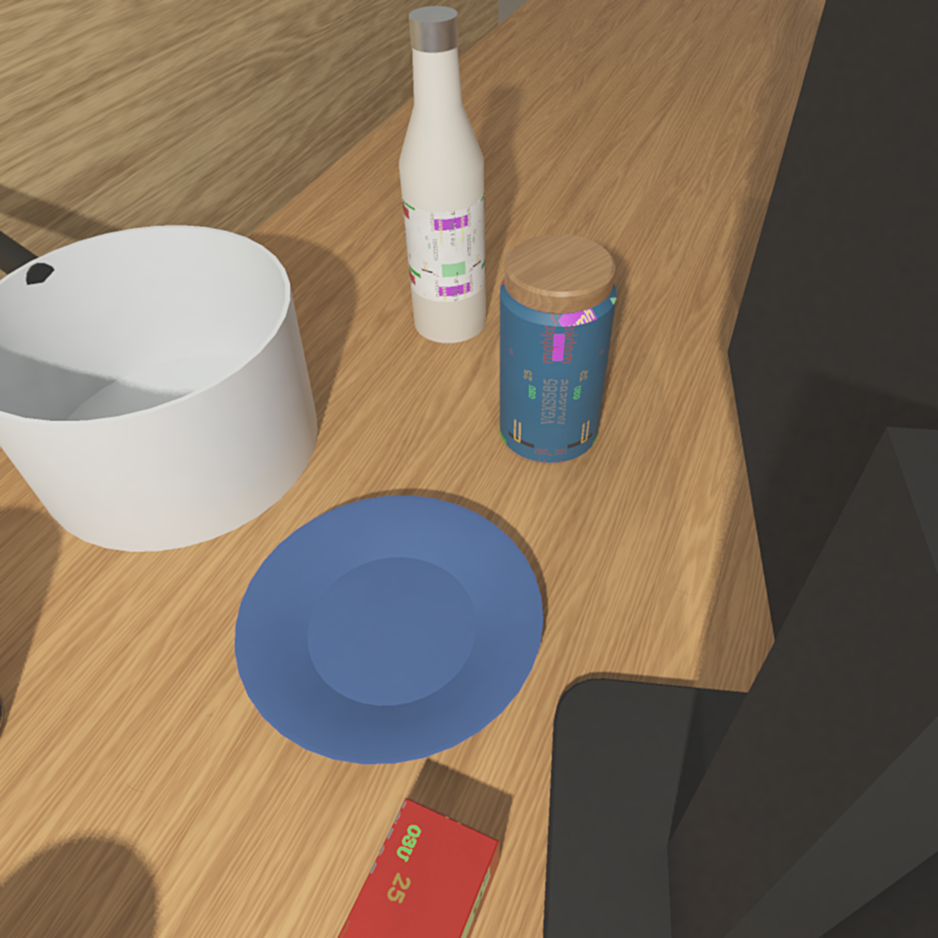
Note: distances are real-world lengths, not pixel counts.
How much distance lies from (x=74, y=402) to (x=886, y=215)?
0.54m

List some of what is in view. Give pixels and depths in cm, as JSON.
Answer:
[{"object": "pot", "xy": [144, 354], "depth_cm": 59.8}, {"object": "bottle", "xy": [443, 189], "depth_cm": 52.5}]

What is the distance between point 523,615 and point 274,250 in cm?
46.4

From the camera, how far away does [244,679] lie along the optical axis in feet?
1.33

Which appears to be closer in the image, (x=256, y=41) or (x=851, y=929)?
(x=851, y=929)

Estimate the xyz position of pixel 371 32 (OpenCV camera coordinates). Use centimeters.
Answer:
(-14.5, -65.4, 114.9)

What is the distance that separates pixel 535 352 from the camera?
45.6cm

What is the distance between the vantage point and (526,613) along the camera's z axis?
43.0 cm

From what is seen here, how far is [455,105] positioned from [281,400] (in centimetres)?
22.5

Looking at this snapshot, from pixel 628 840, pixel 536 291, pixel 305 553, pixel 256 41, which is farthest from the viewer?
pixel 256 41

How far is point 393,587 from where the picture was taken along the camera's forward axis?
0.46 m

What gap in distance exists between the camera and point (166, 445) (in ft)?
1.40

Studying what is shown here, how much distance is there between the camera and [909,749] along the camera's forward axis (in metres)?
0.14

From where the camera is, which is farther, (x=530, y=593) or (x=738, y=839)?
(x=530, y=593)

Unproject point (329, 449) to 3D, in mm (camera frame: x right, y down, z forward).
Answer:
(-99, -14, 545)

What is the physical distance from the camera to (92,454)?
41.9cm

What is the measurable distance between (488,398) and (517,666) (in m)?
0.23

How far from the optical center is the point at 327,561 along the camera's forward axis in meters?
0.47
